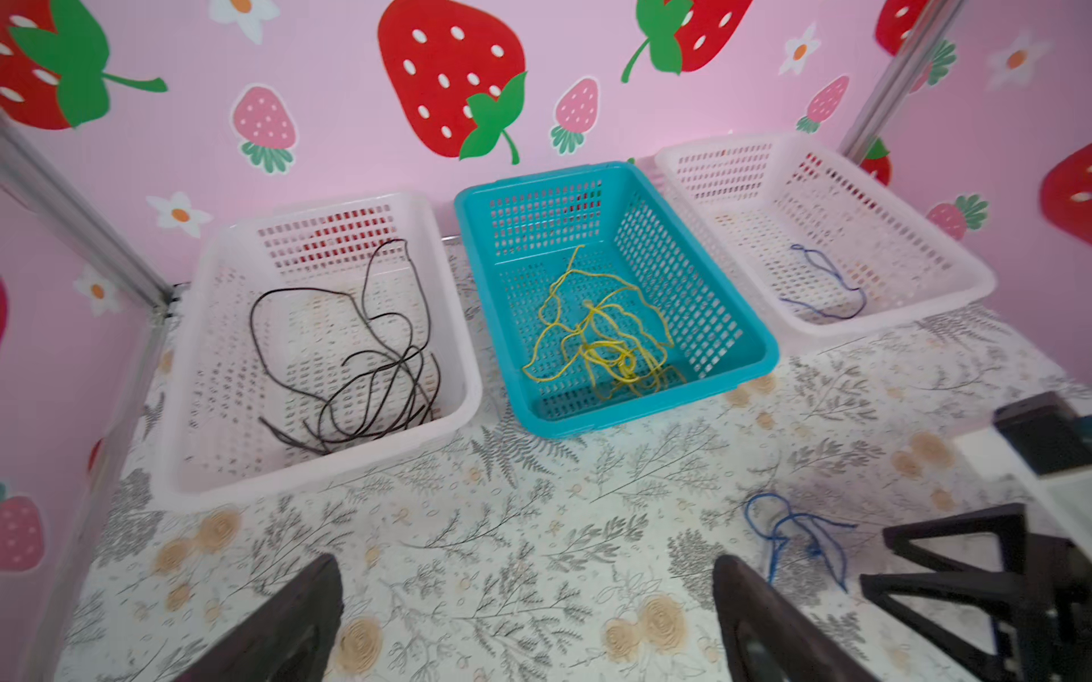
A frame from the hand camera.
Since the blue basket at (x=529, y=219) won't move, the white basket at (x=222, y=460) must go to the right in the image to meet it.
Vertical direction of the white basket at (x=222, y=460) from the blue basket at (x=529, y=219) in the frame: down
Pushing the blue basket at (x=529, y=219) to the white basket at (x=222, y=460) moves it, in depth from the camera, closer
